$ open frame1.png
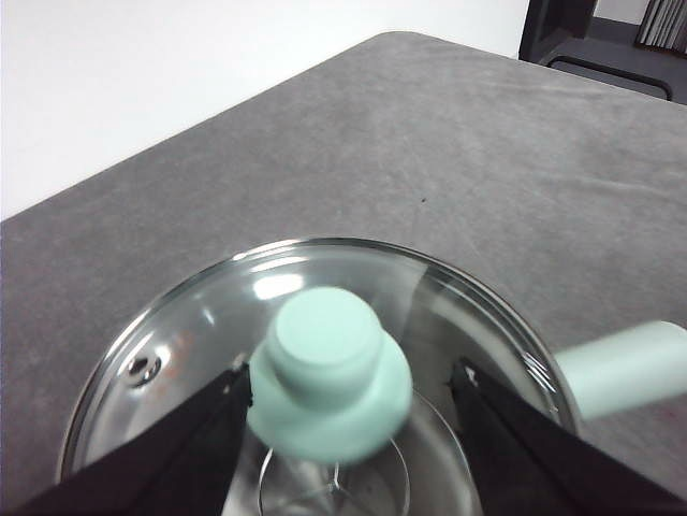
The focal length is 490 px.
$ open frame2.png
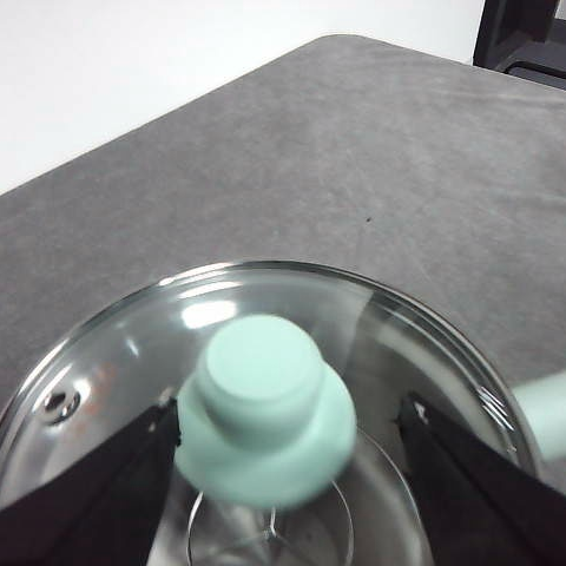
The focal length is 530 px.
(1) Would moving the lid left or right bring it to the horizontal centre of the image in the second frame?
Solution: right
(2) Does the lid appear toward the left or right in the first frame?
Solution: left
